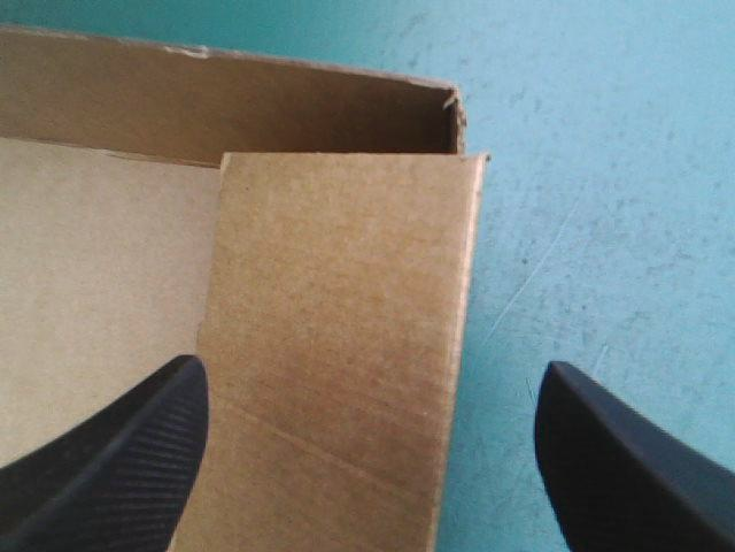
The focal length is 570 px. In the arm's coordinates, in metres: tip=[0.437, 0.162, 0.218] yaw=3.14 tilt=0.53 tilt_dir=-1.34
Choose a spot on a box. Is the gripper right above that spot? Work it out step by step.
Box: at (261, 215)
Spot straight below the gripper: (380, 391)
Offset right in the image ≈ -0.042 m
Offset up in the image ≈ 0.051 m
Image right, in the arm's axes = (cos(yaw), sin(yaw)) = (cos(3.14), sin(3.14)) = (-1.000, 0.002)
Image up, in the arm's axes = (-sin(yaw), cos(yaw)) = (-0.002, -1.000)
Move = offset right × image right + offset up × image up = -0.042 × (-1.000, 0.002) + 0.051 × (-0.002, -1.000) = (0.042, -0.051) m
Target = tip + move = (0.437, 0.162) + (0.042, -0.051) = (0.479, 0.111) m
Length of the move = √(0.042² + (-0.051)²) = 0.066 m
Lined up (within 0.02 m)? 0.066 ≥ 0.02, so no
